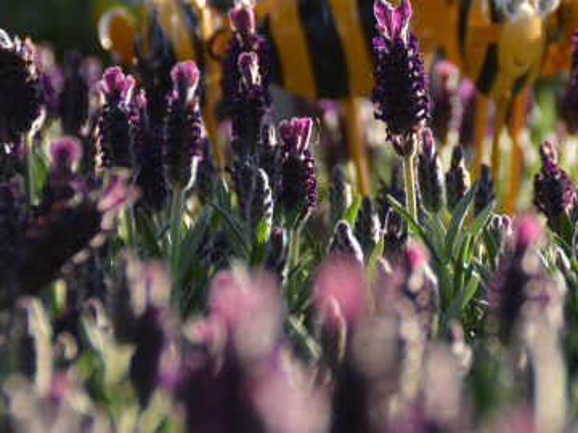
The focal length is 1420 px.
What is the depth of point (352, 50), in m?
0.630
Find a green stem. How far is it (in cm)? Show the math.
Location: (29, 169)
Endpoints: (29, 132), (29, 209)
Apparent span = 209 - 132 = 77 px
Physical span ~ 3.0 cm
Distance from the camera = focal length * physical span / apparent span = 1420 * 3.0 / 77 = 55.3 cm
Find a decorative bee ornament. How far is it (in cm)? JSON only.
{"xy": [325, 7], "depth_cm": 62.9}
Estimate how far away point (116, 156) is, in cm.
54.0
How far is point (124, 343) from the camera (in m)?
0.429
